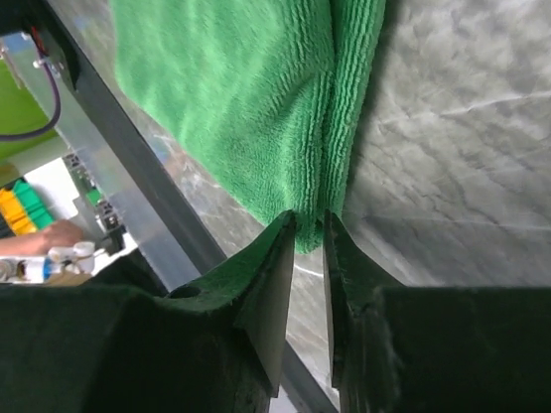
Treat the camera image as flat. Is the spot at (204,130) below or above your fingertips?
Above.
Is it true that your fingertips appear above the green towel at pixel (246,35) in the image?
No.
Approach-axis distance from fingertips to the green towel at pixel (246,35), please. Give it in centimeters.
3.2 cm.
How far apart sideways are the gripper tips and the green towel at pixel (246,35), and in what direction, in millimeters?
Left 19 mm.
